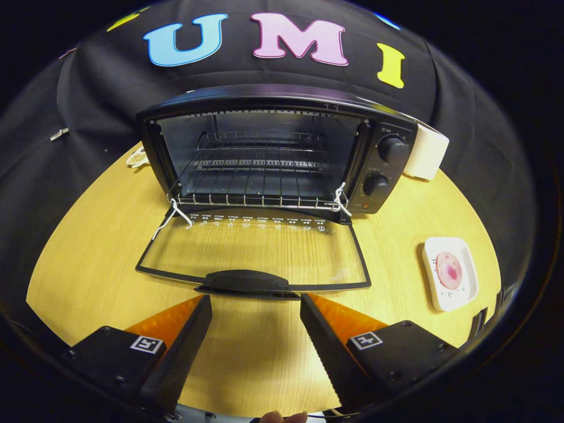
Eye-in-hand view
Question: Depth estimate for the surface at (378, 116), please. Give it in cm. Format: JSON
Answer: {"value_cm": 16.8}

Question: Determine the distance from the surface at (400, 298) to the surface at (378, 116). Give it in cm. Format: JSON
Answer: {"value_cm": 26.0}

Question: What depth would a depth sensor at the camera report for the surface at (142, 338) (cm)? Format: JSON
Answer: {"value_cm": 5.4}

Question: So how far away from us is the surface at (229, 328) in this picture (cm)? Format: JSON
Answer: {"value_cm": 16.4}

Question: I'd like to know the distance between the surface at (170, 188) and the surface at (104, 191). Give it in cm. Format: JSON
Answer: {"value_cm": 28.9}

Question: What is the direct line distance between the surface at (110, 269) and the surface at (229, 328) (cm)? Format: JSON
Answer: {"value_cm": 20.7}

Question: How far is the surface at (104, 191) from me, looking through this camera (cm)? Format: JSON
Answer: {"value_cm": 31.3}

Question: what depth is the surface at (110, 269) at
Give it in cm. Format: JSON
Answer: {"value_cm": 18.8}

